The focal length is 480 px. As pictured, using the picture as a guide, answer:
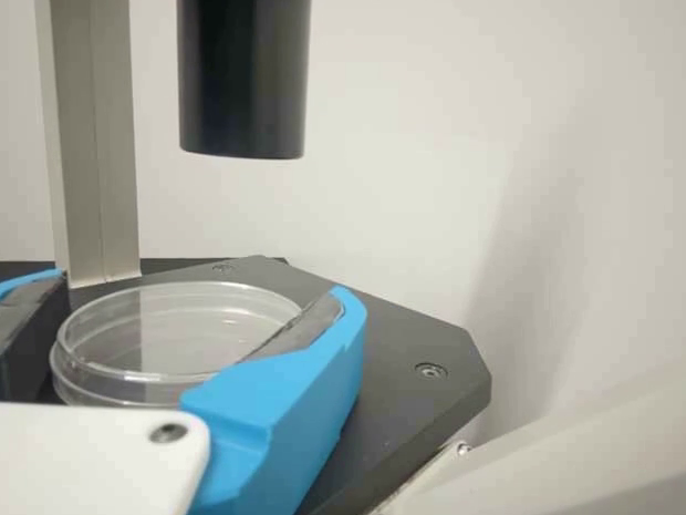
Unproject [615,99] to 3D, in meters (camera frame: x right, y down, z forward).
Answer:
(0.200, -0.116, 0.358)

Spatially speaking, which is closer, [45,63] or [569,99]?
[45,63]

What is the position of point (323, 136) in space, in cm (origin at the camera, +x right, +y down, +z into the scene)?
(-2.0, -12.2, 48.6)

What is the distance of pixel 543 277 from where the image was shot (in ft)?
1.341

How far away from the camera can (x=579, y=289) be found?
15.48 inches

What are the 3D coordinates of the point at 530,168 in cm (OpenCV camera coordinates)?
(15.4, -7.3, 40.0)

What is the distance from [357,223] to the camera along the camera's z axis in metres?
0.503

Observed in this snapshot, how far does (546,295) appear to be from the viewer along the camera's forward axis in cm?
41.0

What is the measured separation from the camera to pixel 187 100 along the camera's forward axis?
6.78 inches

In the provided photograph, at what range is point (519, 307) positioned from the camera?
0.426 metres

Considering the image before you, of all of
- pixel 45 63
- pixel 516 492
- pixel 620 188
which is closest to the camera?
pixel 516 492

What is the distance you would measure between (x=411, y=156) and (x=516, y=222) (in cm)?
11.5

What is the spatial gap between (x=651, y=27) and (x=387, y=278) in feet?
0.964

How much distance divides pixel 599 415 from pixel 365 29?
397 mm

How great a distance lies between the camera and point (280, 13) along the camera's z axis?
164 mm

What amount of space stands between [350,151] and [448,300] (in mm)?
177

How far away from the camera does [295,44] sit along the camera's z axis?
0.171m

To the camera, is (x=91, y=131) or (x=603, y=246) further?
(x=603, y=246)

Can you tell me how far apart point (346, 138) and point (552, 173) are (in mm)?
194

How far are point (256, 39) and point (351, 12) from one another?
301mm

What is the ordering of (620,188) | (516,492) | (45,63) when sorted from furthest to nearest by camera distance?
(620,188), (45,63), (516,492)

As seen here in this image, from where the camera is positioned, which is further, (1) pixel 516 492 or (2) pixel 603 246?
(2) pixel 603 246

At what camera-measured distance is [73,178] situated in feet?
0.828
